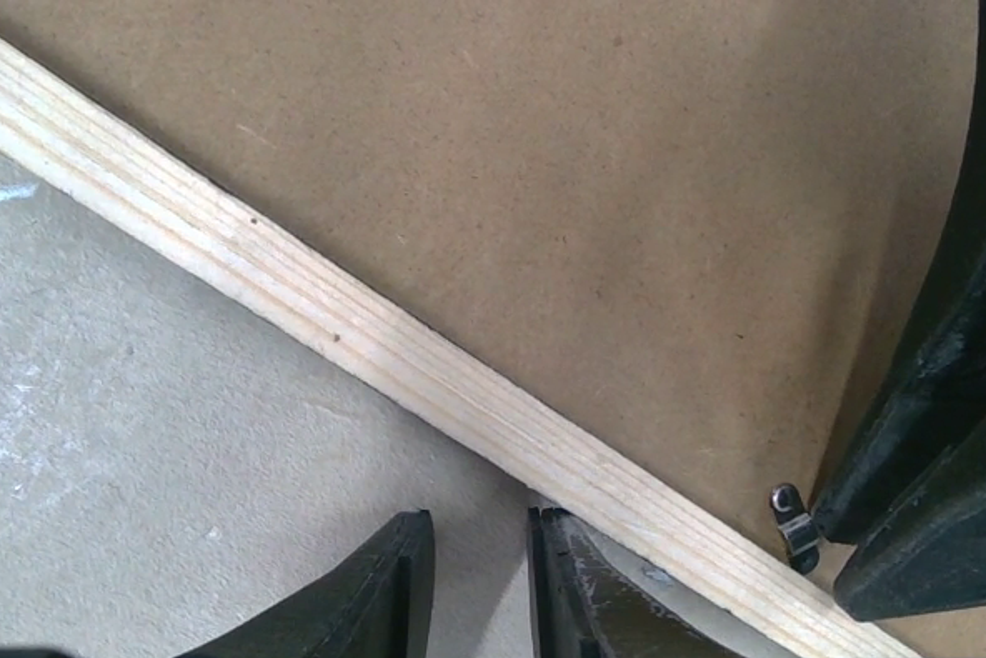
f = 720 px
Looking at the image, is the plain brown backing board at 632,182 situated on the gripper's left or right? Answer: Right.
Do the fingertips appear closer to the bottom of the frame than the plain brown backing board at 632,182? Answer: Yes.
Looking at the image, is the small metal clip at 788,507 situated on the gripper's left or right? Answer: Right.
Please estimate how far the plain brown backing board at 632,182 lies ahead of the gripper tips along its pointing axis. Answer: 48 mm.
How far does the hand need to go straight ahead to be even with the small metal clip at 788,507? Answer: 12 mm.
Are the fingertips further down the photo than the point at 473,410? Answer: Yes.
